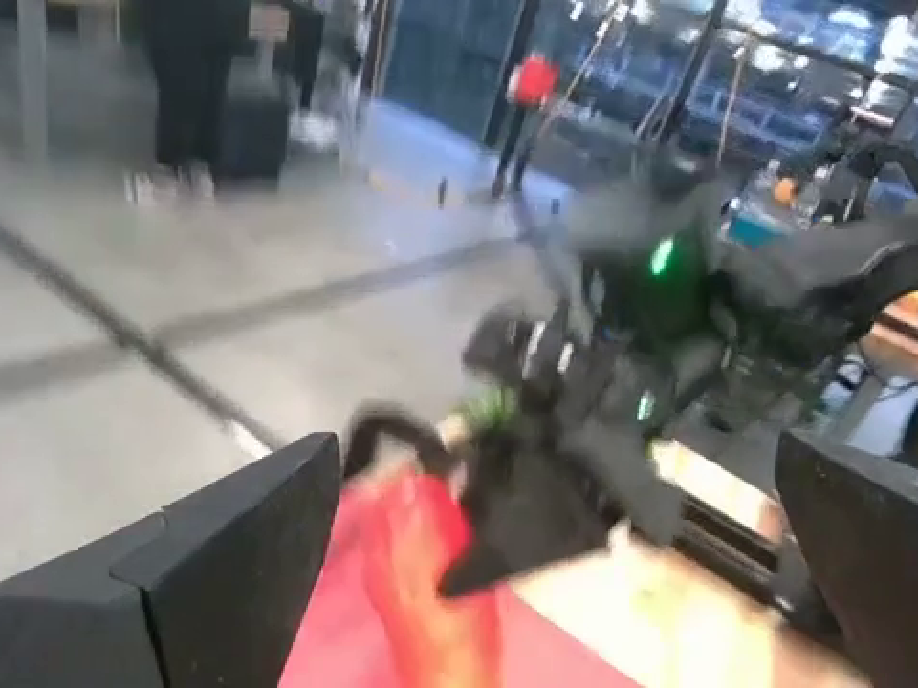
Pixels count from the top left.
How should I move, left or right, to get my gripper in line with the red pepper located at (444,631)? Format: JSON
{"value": "left"}
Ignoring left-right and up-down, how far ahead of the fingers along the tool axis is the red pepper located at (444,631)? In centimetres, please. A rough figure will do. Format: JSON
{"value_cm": 13}
